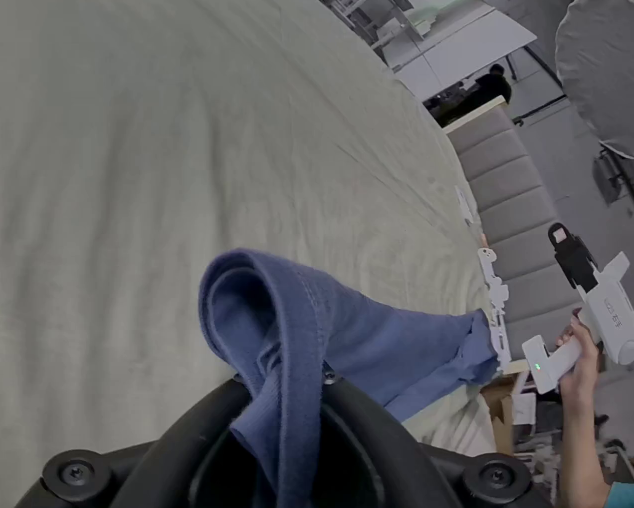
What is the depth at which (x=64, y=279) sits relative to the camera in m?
0.11

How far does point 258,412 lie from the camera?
7.3 centimetres

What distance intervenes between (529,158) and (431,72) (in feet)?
7.89

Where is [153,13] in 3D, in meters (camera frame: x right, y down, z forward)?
(-0.167, -0.256, 0.193)

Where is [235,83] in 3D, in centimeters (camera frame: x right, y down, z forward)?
(-8.2, -17.7, 25.2)

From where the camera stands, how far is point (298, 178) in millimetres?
275

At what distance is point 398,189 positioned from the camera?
0.49 meters

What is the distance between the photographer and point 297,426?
0.07 metres

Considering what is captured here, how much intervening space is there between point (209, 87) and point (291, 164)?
112 millimetres

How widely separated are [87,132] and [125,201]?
5.7 centimetres

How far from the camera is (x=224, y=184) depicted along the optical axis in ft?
0.67

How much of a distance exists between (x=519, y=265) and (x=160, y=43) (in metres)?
1.25

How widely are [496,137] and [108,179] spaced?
1477mm

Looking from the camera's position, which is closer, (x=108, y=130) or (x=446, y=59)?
(x=108, y=130)

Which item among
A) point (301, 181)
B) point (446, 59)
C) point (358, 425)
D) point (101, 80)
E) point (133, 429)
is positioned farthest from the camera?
point (446, 59)

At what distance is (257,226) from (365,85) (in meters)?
0.58

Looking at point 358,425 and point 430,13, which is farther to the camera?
point 430,13

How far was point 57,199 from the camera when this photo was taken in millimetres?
109

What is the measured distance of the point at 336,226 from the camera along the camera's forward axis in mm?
299

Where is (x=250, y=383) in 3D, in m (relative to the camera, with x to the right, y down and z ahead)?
(-0.021, 0.043, 0.086)

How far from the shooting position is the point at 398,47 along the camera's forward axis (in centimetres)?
330.5

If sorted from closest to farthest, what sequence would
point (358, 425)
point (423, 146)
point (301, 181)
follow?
point (358, 425) < point (301, 181) < point (423, 146)

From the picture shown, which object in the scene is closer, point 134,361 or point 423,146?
point 134,361
